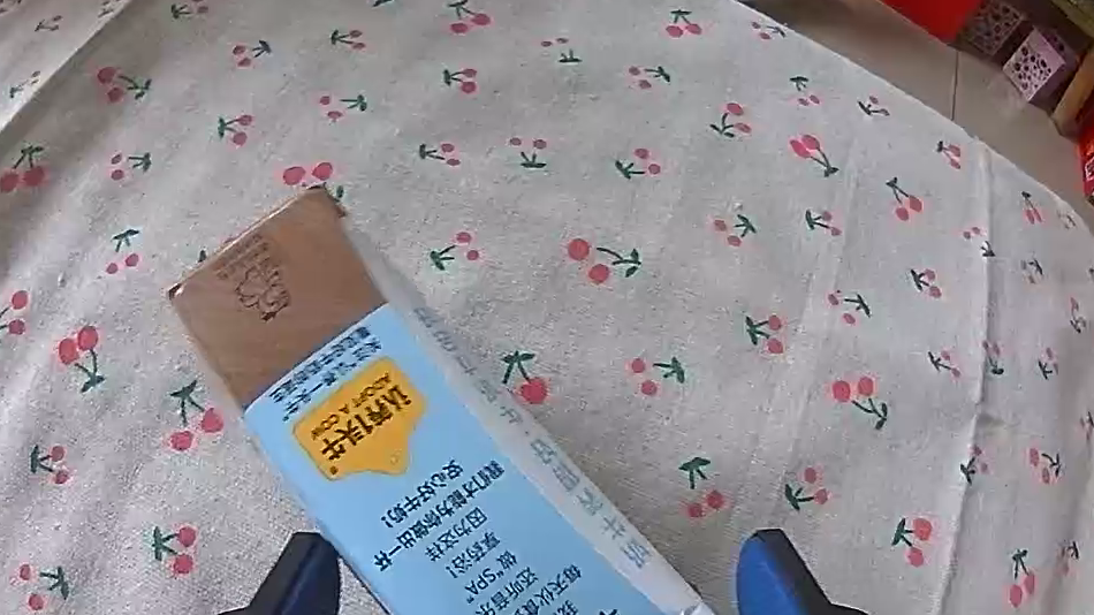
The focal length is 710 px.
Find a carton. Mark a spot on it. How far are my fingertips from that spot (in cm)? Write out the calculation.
Where the fingertips would meet: at (547, 556), depth ~ 12.9 cm
Carton: at (546, 608), depth ~ 9.8 cm
Ahead = object depth - fingertip depth = 9.8 - 12.9 = -3.1 cm
Right of the fingertips ~ 0.0 cm
Down from the fingertips ~ -0.1 cm
Total distance = sqrt(ahead**2 + right**2 + down**2) = sqrt((-3.1)**2 + 0.0**2 + (-0.1)**2) = 3.1 cm
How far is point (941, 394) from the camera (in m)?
0.182
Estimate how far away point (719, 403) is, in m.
0.171
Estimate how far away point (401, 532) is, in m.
0.099
